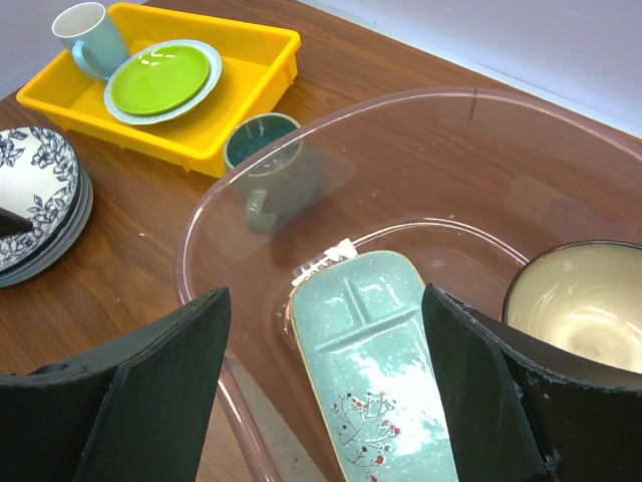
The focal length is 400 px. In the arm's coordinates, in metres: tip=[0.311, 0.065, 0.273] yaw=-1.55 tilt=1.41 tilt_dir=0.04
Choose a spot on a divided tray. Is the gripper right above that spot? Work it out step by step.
Divided tray: pixel (376, 382)
Spot straight below the gripper: (365, 401)
Error right in the picture ~ 0.011 m
Error up in the picture ~ 0.017 m
Picture right, in the arm's axes = (cos(yaw), sin(yaw)) = (cos(-1.55), sin(-1.55)) = (0.021, -1.000)
Picture up, in the arm's axes = (-sin(yaw), cos(yaw)) = (1.000, 0.021)
Move = error right * picture right + error up * picture up = 0.011 * (0.021, -1.000) + 0.017 * (1.000, 0.021) = (0.017, -0.011) m
Goal = tip + move = (0.311, 0.065) + (0.017, -0.011) = (0.328, 0.054) m
Distance to move = sqrt(0.017**2 + (-0.011)**2) = 0.02025 m
Lined up (within 0.02 m)? 0.02025 >= 0.02, so no
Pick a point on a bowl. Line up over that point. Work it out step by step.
Bowl: pixel (588, 307)
Spot straight below the gripper: (365, 401)
Error right in the picture ~ 0.177 m
Error up in the picture ~ 0.050 m
Picture right, in the arm's axes = (cos(yaw), sin(yaw)) = (cos(-1.55), sin(-1.55)) = (0.021, -1.000)
Picture up, in the arm's axes = (-sin(yaw), cos(yaw)) = (1.000, 0.021)
Move = error right * picture right + error up * picture up = 0.177 * (0.021, -1.000) + 0.050 * (1.000, 0.021) = (0.054, -0.176) m
Goal = tip + move = (0.311, 0.065) + (0.054, -0.176) = (0.365, -0.111) m
Distance to move = sqrt(0.054**2 + (-0.176)**2) = 0.184 m
Lined up already (within 0.02 m)? 0.184 >= 0.02, so no
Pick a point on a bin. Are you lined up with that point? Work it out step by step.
Bin: pixel (421, 100)
Spot straight below the gripper: (365, 401)
Error right in the picture ~ 0.067 m
Error up in the picture ~ 0.213 m
Picture right, in the arm's axes = (cos(yaw), sin(yaw)) = (cos(-1.55), sin(-1.55)) = (0.021, -1.000)
Picture up, in the arm's axes = (-sin(yaw), cos(yaw)) = (1.000, 0.021)
Move = error right * picture right + error up * picture up = 0.067 * (0.021, -1.000) + 0.213 * (1.000, 0.021) = (0.214, -0.063) m
Goal = tip + move = (0.311, 0.065) + (0.214, -0.063) = (0.525, 0.002) m
Distance to move = sqrt(0.214**2 + (-0.063)**2) = 0.223 m
Lined up (within 0.02 m)? 0.223 >= 0.02, so no
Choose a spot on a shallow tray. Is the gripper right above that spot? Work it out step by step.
Shallow tray: pixel (256, 100)
Spot straight below the gripper: (365, 401)
Error right in the picture ~ -0.120 m
Error up in the picture ~ 0.359 m
Picture right, in the arm's axes = (cos(yaw), sin(yaw)) = (cos(-1.55), sin(-1.55)) = (0.021, -1.000)
Picture up, in the arm's axes = (-sin(yaw), cos(yaw)) = (1.000, 0.021)
Move = error right * picture right + error up * picture up = -0.120 * (0.021, -1.000) + 0.359 * (1.000, 0.021) = (0.356, 0.128) m
Goal = tip + move = (0.311, 0.065) + (0.356, 0.128) = (0.667, 0.193) m
Distance to move = sqrt(0.356**2 + 0.128**2) = 0.378 m
Lined up (within 0.02 m)? 0.378 >= 0.02, so no
